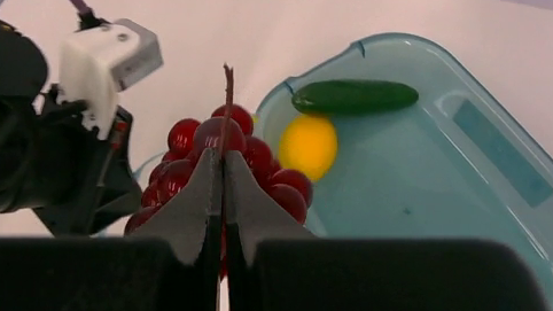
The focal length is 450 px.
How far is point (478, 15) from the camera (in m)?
0.607
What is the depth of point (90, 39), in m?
0.281
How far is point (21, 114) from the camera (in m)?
0.214
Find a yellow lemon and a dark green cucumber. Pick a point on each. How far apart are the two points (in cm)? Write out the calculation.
Yellow lemon: at (308, 146), depth ~ 51.2 cm
Dark green cucumber: at (356, 95), depth ~ 52.1 cm
Difference in the image plane ~ 8.2 cm
Depth difference = 52.1 - 51.2 = 0.9 cm
Total distance = sqrt(difference in the image plane**2 + depth difference**2) = sqrt(8.2**2 + 0.9**2) = 8.2 cm
